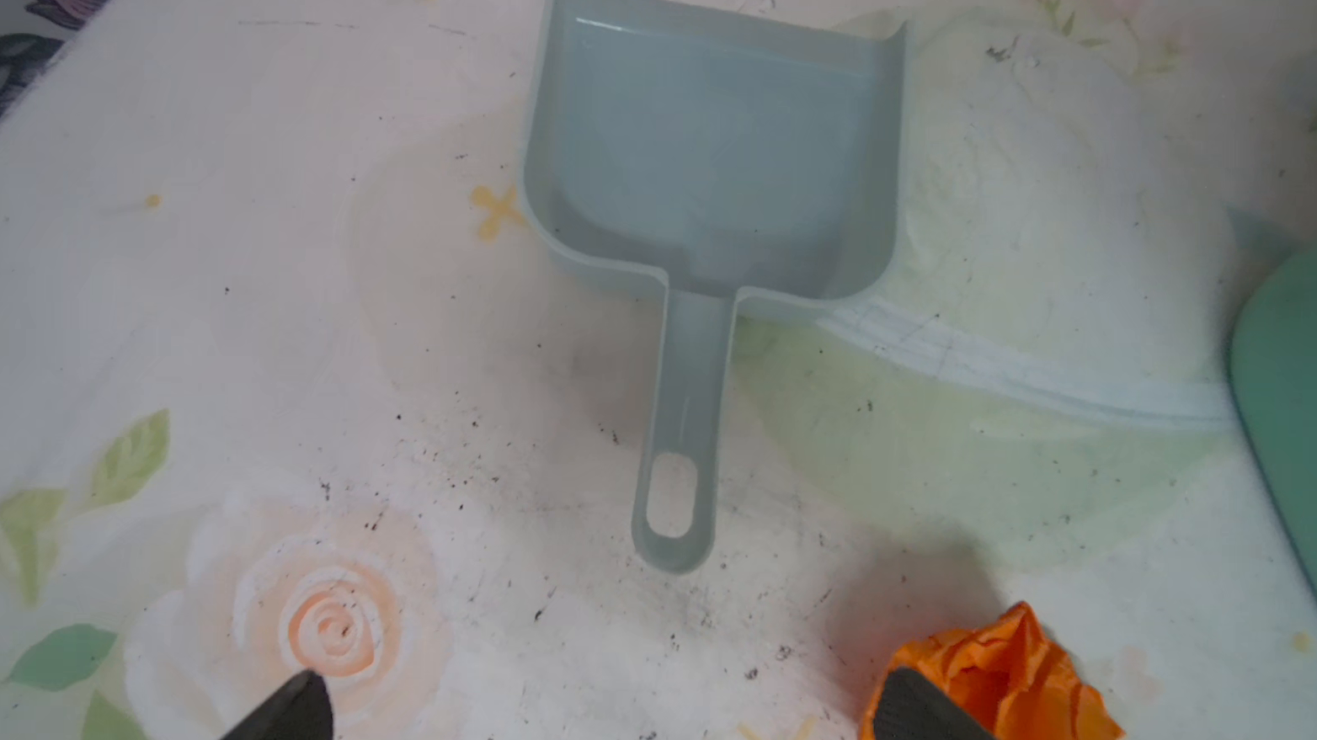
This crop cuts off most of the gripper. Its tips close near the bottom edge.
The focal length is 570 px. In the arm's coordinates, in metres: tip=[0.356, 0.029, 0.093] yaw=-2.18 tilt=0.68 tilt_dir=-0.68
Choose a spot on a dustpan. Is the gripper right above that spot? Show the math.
Dustpan: at (710, 159)
Where the gripper would land: (589, 623)
Gap right in the image ~ 0.042 m
Gap up in the image ~ 0.145 m
Image right, in the arm's axes = (cos(yaw), sin(yaw)) = (cos(-2.18), sin(-2.18)) = (-0.572, -0.820)
Image up, in the arm's axes = (-sin(yaw), cos(yaw)) = (0.820, -0.572)
Move = gap right * image right + gap up * image up = 0.042 * (-0.572, -0.820) + 0.145 * (0.820, -0.572) = (0.095, -0.117) m
New position = tip + move = (0.356, 0.029) + (0.095, -0.117) = (0.451, -0.088) m
Distance to move = sqrt(0.095**2 + (-0.117)**2) = 0.151 m
Lined up (within 0.02 m)? 0.151 >= 0.02, so no
